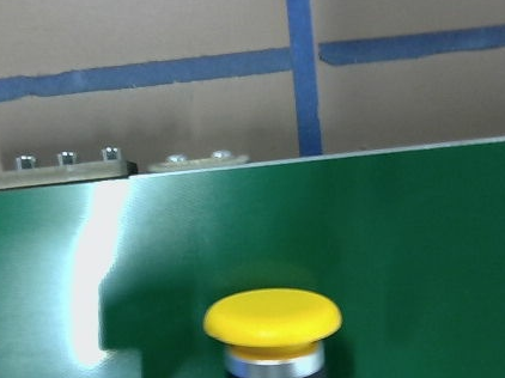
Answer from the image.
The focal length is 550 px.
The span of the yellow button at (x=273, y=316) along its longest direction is 42 millimeters.
